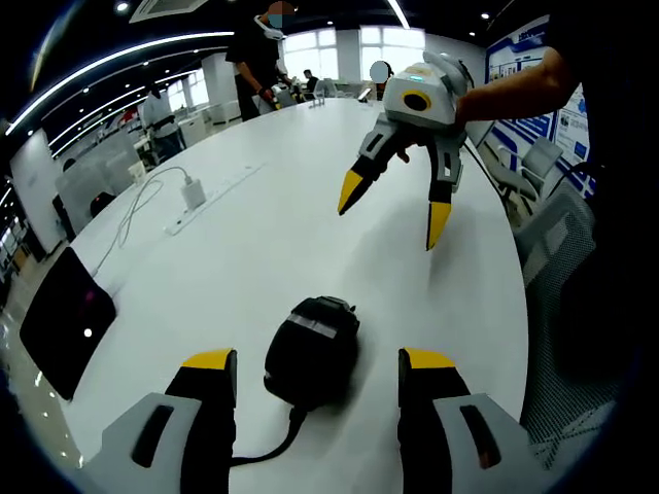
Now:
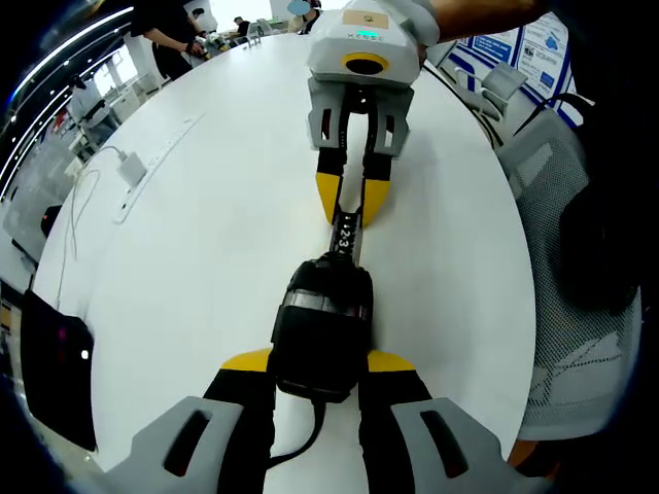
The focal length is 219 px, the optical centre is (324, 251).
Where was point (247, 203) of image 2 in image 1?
[287, 248]
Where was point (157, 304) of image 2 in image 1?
[190, 304]
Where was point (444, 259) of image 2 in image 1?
[440, 320]
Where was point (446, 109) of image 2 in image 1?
[474, 188]
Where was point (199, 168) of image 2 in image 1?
[253, 210]
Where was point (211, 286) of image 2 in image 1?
[241, 303]
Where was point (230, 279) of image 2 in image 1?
[258, 301]
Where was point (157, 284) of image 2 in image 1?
[194, 289]
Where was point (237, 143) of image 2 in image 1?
[288, 198]
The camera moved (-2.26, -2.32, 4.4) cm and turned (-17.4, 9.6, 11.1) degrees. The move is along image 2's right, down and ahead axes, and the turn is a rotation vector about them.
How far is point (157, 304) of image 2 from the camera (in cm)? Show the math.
In image 1: (190, 304)
Lens distortion: too large to triangulate
Depth by eye ~ 18.7 cm
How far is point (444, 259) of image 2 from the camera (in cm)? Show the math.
In image 1: (440, 320)
Lens distortion: too large to triangulate
Depth by eye ~ 19.9 cm
